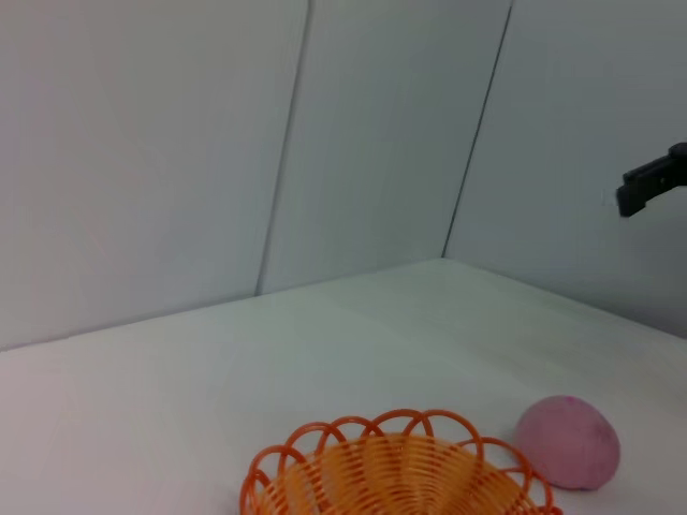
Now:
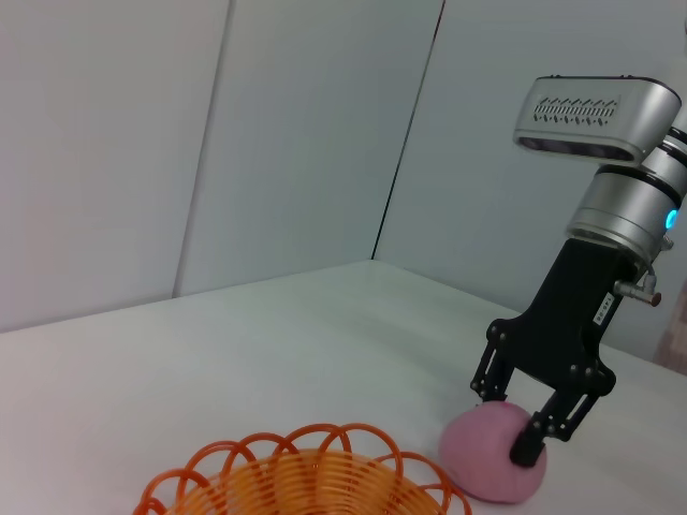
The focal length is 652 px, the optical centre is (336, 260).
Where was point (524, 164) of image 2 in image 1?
[598, 158]
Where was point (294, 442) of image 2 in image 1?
[380, 426]
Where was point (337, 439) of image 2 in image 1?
[420, 424]
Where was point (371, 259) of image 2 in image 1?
[443, 257]
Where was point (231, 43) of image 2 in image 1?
[309, 53]
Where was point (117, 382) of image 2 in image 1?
[214, 371]
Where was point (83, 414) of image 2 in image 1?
[186, 399]
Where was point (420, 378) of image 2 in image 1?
[495, 371]
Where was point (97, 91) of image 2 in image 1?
[191, 105]
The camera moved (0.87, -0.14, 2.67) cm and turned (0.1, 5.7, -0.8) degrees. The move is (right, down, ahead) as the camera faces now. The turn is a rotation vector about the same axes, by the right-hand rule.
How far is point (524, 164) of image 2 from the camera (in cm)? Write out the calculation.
Same point in image 1: (598, 158)
Lens distortion: small
Corrected for the turn = (598, 158) rotated by (-0.1, -5.7, 0.8) degrees = (527, 166)
Disparity in x = 527 - 524 = 3 px, too small to triangulate
Depth ~ 83.2 cm
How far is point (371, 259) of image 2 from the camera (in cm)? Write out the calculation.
Same point in image 1: (443, 257)
Lens distortion: small
Corrected for the turn = (443, 257) rotated by (-0.1, -5.7, 0.8) degrees = (377, 259)
Disparity in x = 377 - 371 = 6 px, too small to triangulate
Depth ~ 93.8 cm
